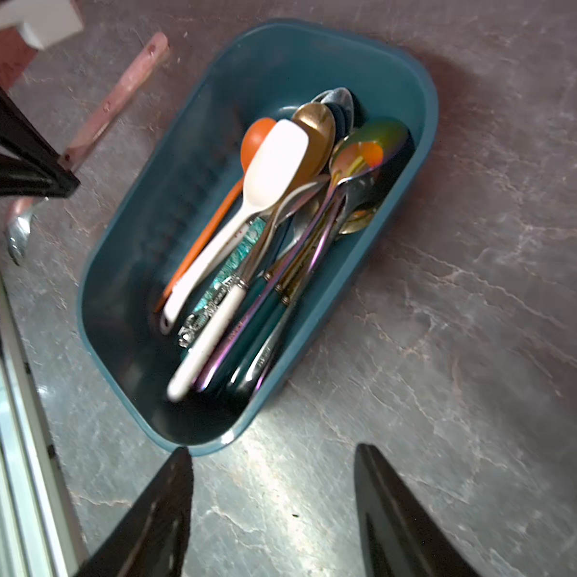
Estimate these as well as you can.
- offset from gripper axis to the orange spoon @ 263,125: 0.9 centimeters to the left / 7.7 centimeters up
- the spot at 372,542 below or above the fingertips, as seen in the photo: below
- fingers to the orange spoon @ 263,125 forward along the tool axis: 21.4 centimeters
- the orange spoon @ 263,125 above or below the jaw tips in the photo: above
